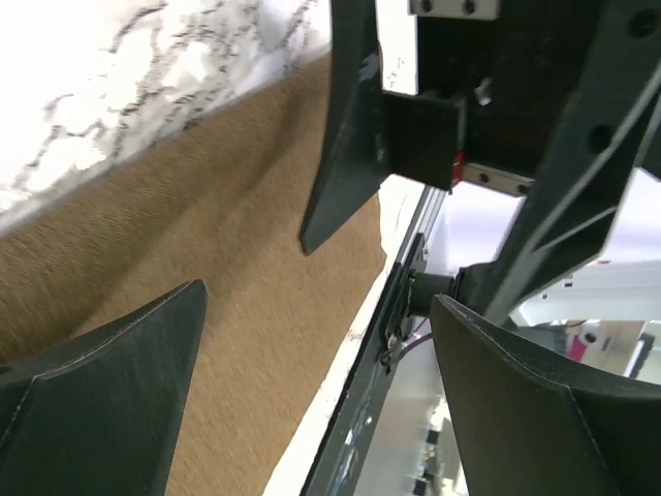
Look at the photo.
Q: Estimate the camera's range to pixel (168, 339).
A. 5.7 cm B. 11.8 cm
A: B
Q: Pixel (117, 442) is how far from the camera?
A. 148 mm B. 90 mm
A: B
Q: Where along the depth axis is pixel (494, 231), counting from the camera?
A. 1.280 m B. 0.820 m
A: B
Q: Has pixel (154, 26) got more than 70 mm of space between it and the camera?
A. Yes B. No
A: A
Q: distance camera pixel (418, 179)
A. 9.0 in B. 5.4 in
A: A
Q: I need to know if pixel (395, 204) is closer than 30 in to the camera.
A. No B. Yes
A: B
